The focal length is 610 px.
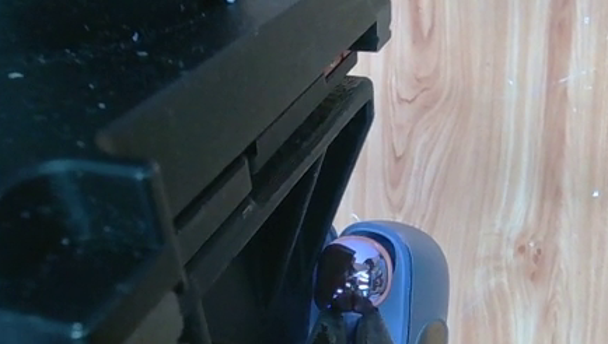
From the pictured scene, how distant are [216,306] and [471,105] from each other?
33.6cm

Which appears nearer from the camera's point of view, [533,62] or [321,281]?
[321,281]

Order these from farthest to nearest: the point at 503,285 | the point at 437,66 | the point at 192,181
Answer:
the point at 437,66 → the point at 503,285 → the point at 192,181

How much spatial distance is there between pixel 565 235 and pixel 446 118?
0.112m

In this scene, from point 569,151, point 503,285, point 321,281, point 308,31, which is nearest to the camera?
point 308,31

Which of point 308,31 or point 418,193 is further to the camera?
point 418,193

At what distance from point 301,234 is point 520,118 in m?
0.291

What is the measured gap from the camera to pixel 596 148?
1.168 ft

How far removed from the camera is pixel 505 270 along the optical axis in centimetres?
39.2

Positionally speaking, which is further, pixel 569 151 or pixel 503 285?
pixel 503 285

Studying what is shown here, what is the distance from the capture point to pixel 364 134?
130 mm

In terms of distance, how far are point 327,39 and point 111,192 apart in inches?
1.93

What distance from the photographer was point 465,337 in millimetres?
410

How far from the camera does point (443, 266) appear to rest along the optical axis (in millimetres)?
173

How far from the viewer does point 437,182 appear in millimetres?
420

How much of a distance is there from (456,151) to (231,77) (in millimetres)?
364

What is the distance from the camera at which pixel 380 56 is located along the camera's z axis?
1.457 feet

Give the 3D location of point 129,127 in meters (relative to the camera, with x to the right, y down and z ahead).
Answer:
(-0.013, -0.003, 0.049)

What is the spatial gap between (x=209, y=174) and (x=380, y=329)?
0.066m

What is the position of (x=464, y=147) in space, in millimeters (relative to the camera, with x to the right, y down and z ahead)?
(109, -16, 407)

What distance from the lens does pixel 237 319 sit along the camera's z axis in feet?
0.357

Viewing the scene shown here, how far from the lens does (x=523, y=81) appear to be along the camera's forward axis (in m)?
0.382

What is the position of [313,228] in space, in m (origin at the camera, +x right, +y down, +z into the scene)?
(0.002, 0.013, 0.136)
